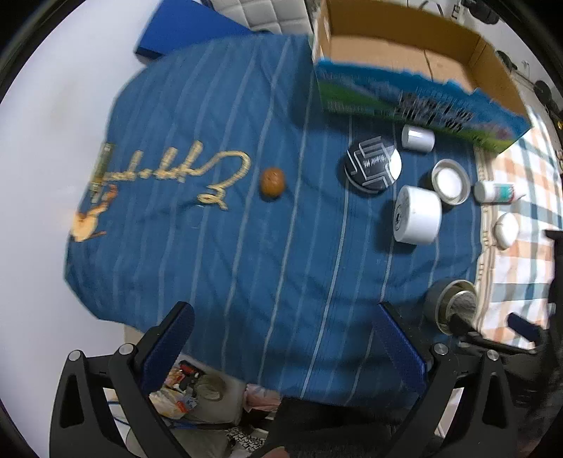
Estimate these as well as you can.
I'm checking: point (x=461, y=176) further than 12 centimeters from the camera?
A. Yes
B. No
A
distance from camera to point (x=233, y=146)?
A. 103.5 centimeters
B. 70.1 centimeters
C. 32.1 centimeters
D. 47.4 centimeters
C
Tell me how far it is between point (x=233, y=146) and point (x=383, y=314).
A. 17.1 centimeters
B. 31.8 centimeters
B
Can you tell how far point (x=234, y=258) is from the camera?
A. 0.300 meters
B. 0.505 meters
A
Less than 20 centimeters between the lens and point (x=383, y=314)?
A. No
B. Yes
B
